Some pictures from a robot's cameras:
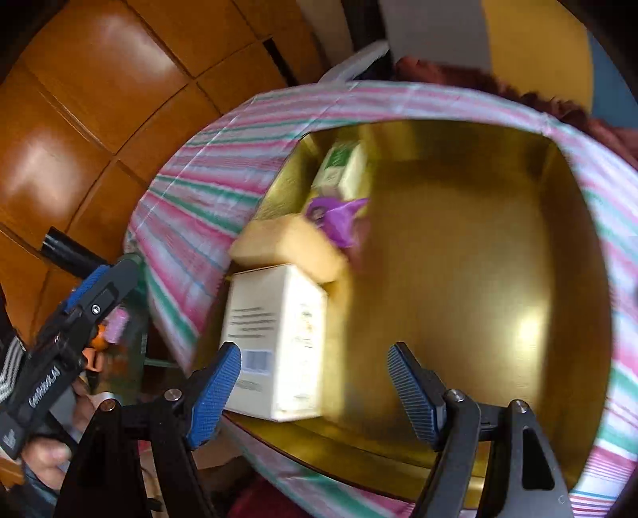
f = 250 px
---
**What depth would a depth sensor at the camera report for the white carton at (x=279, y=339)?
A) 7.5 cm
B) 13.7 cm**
B

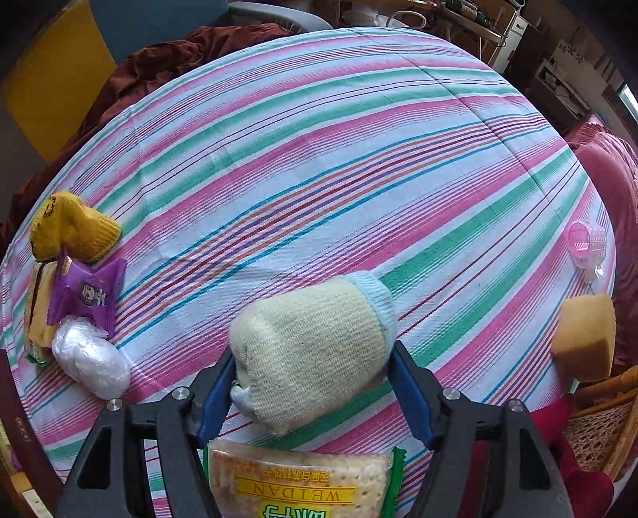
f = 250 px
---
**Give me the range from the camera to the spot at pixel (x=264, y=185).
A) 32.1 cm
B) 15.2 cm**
B

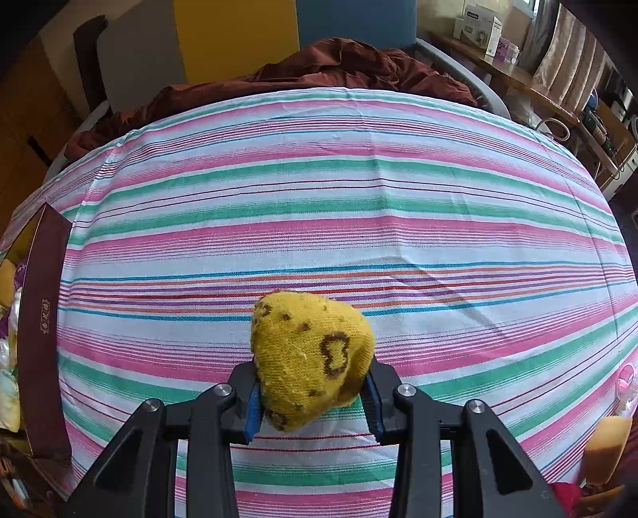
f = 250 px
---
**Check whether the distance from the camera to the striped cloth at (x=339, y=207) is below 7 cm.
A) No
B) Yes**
A

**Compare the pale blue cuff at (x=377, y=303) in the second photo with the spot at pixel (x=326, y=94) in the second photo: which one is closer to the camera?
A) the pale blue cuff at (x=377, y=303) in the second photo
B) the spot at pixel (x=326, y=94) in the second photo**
A

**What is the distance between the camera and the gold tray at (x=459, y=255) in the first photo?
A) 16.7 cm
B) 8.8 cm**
A

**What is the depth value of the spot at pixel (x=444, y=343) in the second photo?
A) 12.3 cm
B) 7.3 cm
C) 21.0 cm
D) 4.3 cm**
A

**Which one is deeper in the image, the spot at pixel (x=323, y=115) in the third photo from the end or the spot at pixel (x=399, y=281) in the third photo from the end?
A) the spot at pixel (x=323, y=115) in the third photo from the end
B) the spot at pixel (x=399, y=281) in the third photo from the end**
A

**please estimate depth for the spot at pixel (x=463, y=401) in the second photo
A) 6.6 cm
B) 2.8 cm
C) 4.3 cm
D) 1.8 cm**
A

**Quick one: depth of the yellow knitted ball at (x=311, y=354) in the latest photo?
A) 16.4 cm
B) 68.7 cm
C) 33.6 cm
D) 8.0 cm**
D

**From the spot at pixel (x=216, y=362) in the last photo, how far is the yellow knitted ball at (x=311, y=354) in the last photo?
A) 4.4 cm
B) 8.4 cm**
B

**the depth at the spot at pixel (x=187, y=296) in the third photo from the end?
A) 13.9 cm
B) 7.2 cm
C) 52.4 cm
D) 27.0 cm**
D

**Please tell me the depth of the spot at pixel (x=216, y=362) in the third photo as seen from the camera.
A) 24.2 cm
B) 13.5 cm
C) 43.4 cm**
B

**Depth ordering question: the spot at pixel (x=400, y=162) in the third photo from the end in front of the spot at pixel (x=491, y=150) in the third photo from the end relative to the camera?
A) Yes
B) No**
B

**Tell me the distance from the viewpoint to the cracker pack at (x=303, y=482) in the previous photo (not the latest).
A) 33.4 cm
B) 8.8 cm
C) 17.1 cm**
B

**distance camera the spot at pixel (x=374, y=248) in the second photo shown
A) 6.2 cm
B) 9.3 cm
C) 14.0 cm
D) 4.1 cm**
C

